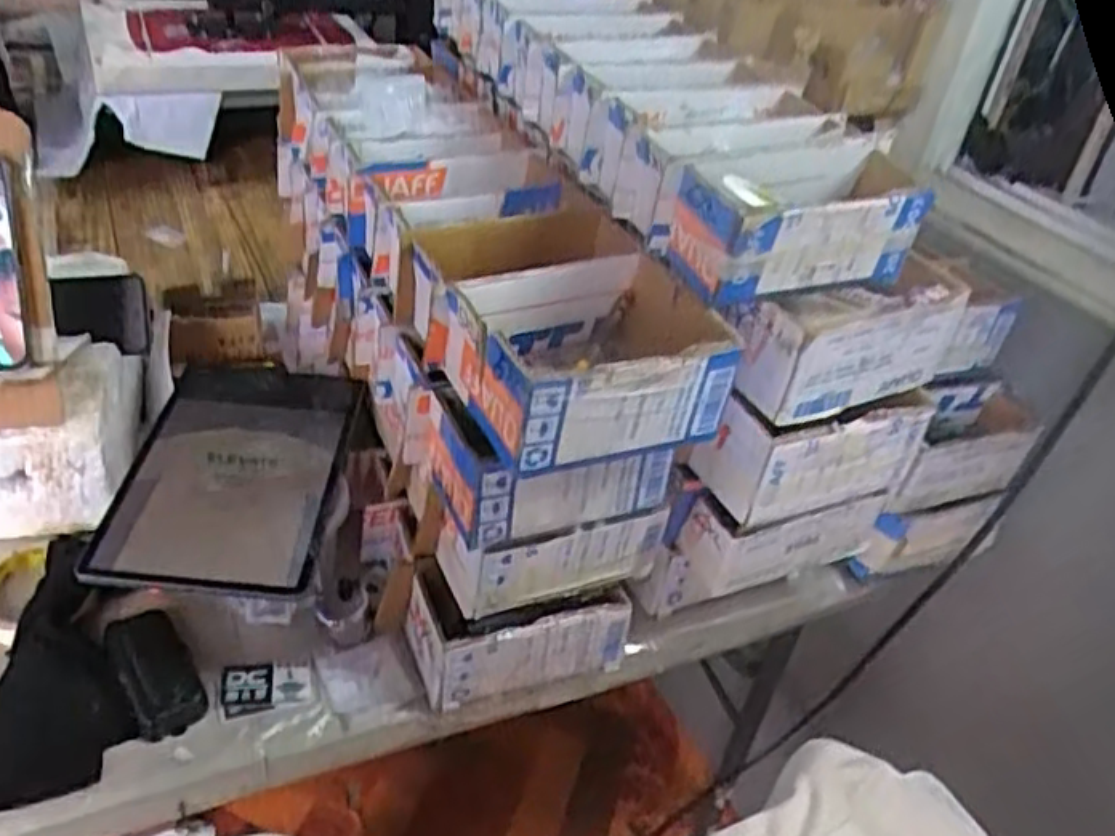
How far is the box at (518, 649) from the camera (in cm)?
71.8
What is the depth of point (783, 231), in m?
0.572
